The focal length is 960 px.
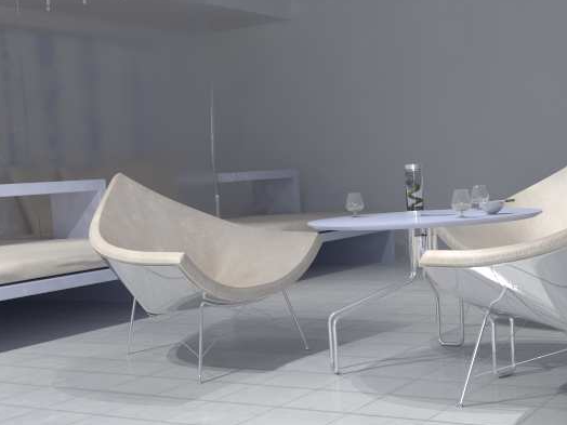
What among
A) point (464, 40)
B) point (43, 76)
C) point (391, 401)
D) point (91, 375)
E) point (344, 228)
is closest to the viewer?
point (391, 401)

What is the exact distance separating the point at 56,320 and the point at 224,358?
172cm

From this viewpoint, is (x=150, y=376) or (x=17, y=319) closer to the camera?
(x=150, y=376)

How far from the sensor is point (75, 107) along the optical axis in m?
6.04

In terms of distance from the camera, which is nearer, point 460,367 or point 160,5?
point 460,367

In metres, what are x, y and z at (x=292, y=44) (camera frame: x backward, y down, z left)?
(-8.15, -1.41, -0.08)

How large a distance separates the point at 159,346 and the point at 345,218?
1.14m

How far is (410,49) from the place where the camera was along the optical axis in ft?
24.8

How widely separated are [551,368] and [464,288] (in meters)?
0.73

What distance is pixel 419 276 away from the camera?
6.20 metres

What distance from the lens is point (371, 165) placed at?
7821 millimetres

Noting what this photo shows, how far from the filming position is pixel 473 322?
425 centimetres

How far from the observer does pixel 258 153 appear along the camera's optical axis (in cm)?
842

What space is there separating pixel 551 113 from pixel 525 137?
10.3 inches

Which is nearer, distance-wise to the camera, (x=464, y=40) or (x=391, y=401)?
(x=391, y=401)

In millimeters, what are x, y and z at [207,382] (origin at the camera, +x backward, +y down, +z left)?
(-3357, 597, 268)

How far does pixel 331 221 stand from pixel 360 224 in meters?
0.33

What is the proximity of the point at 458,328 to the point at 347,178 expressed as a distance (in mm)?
3901

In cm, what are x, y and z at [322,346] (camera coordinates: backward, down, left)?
(-390, 55, -16)

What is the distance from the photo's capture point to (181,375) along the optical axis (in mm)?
3500

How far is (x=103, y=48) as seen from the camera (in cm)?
591

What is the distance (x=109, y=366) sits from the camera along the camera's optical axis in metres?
3.78

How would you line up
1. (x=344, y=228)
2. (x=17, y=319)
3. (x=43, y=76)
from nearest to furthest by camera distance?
(x=344, y=228), (x=17, y=319), (x=43, y=76)
